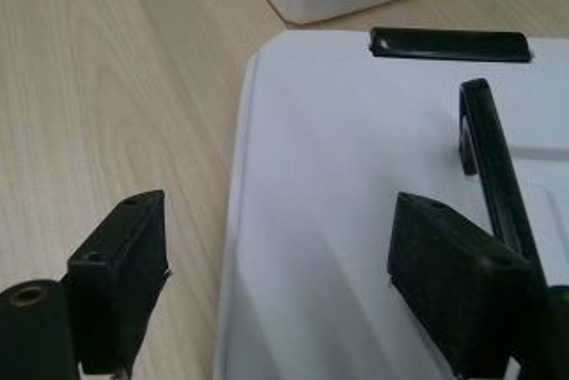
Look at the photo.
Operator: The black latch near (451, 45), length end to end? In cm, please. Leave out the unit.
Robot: 6.8
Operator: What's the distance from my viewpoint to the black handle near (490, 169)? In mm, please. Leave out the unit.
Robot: 96
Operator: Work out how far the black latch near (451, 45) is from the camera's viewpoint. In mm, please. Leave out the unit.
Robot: 168
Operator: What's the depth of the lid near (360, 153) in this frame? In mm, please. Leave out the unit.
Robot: 147
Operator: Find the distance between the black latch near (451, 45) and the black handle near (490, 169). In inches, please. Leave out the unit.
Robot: 3.8
